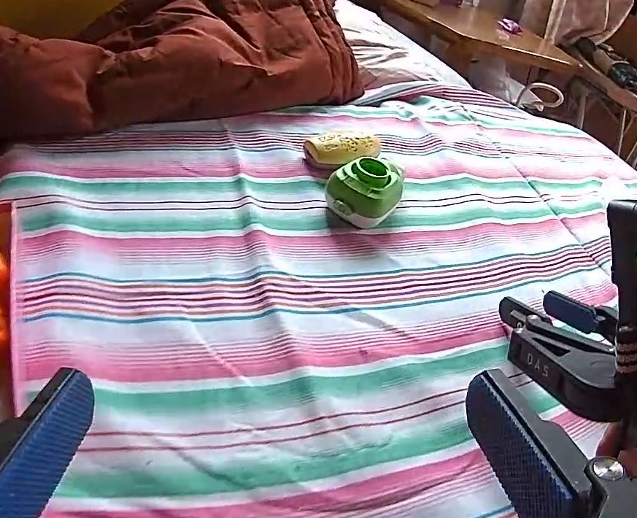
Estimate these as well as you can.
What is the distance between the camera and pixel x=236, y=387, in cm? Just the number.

22.5

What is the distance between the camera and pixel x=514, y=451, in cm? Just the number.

8.7

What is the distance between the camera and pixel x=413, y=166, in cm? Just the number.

43.3

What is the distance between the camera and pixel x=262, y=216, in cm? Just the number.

32.8

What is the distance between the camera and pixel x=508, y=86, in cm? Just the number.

101.6

